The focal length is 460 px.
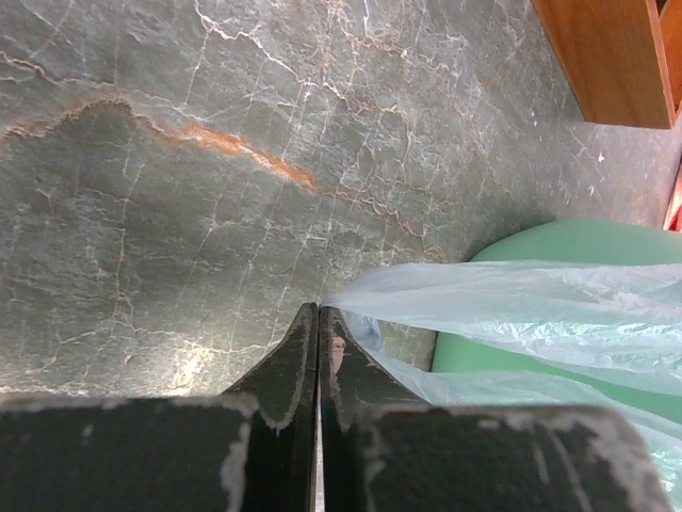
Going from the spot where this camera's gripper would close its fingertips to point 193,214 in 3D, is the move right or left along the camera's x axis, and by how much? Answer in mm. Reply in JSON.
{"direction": "left", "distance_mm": 37}

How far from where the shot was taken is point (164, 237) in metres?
0.132

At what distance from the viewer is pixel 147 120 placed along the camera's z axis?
120 mm

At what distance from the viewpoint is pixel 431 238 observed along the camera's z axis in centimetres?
22.6

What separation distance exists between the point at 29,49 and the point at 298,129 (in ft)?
0.256

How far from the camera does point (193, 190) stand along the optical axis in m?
0.134

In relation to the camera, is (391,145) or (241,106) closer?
(241,106)

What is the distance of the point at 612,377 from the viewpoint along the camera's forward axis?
175 mm

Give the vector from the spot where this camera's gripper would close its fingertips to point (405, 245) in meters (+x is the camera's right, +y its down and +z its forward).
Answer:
(0.037, -0.024, 0.064)

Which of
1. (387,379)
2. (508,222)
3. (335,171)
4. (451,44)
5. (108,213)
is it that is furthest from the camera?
(508,222)

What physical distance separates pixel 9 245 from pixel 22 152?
0.89 inches

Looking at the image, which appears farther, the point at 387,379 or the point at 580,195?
the point at 580,195

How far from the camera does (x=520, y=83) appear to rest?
0.241 meters

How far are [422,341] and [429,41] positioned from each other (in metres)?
0.141

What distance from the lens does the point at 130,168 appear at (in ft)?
0.394

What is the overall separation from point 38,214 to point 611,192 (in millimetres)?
406

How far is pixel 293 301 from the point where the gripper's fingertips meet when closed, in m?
0.028

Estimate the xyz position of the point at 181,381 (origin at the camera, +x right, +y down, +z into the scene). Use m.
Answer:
(-0.053, 0.042, 0.151)

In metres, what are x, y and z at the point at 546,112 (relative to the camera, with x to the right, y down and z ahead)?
(0.118, -0.082, 0.268)

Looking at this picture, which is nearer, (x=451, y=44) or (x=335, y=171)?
(x=335, y=171)

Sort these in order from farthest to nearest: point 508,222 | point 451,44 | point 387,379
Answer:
point 508,222, point 451,44, point 387,379

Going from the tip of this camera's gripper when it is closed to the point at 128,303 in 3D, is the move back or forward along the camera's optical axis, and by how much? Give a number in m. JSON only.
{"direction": "back", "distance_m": 0.019}

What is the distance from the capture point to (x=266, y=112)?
5.65 inches

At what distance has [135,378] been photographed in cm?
13.9

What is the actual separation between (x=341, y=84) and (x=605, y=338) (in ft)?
0.434

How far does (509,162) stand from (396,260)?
0.317ft

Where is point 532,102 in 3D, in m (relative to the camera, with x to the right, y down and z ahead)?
(0.104, -0.084, 0.255)
